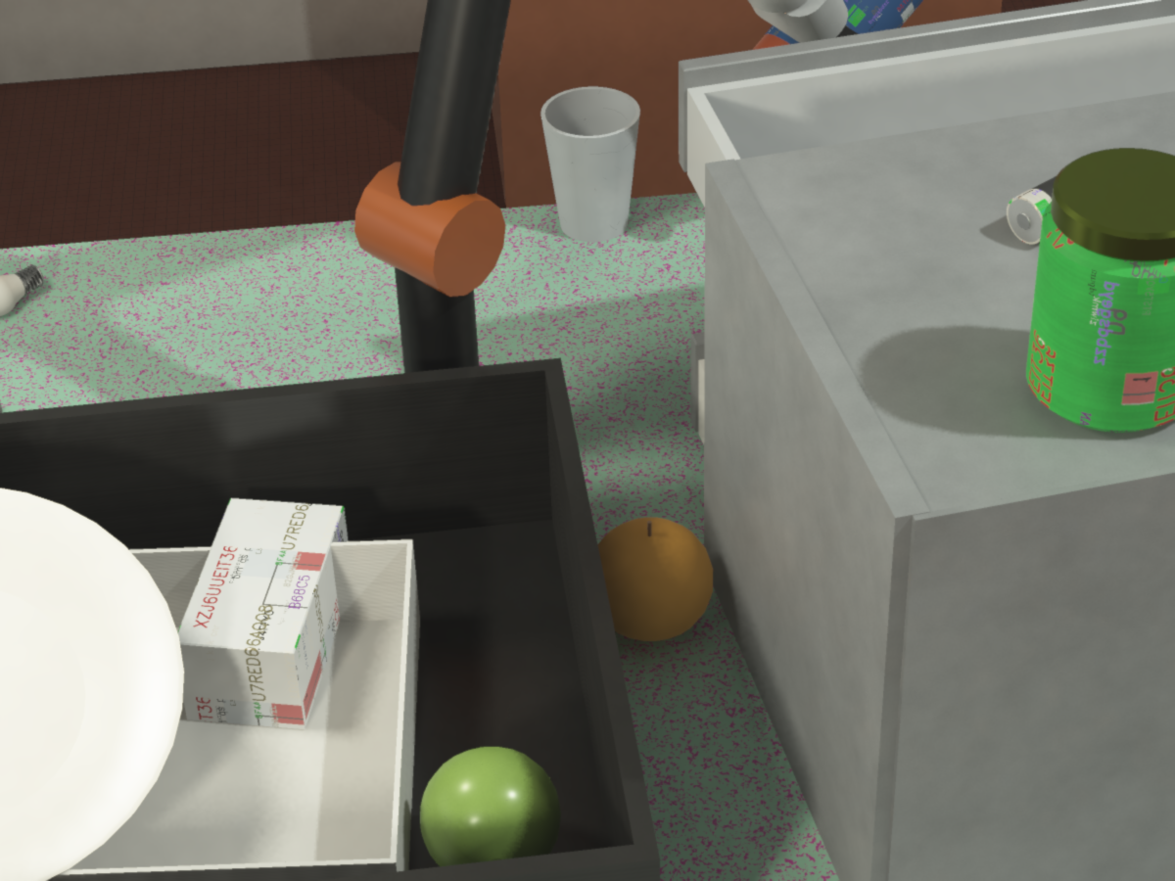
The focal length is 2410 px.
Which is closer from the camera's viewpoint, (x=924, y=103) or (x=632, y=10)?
(x=924, y=103)

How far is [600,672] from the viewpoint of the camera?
4.069 ft

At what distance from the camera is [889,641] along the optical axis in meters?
1.11

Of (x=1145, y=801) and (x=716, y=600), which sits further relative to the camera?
(x=716, y=600)

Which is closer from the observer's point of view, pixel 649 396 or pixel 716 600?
pixel 716 600

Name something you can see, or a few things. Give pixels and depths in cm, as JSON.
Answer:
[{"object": "box", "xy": [262, 615], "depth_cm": 135.4}, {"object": "bulb", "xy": [18, 287], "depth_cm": 169.7}]

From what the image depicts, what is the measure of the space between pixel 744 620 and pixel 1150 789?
0.27 meters

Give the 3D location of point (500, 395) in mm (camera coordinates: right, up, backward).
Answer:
(-52, 27, -1444)

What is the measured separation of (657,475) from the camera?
1.55 m

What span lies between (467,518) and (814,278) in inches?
14.53

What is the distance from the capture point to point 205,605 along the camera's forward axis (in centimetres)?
136.1

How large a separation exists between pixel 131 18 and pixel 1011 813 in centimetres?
226.6

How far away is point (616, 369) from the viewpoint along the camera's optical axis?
5.363 feet

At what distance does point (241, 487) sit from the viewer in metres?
1.46

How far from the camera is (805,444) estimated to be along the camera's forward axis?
119.3cm

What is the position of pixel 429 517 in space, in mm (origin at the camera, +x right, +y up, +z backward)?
(-98, -48, -1496)

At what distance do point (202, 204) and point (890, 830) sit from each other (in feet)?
6.43

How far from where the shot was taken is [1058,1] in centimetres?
332.6
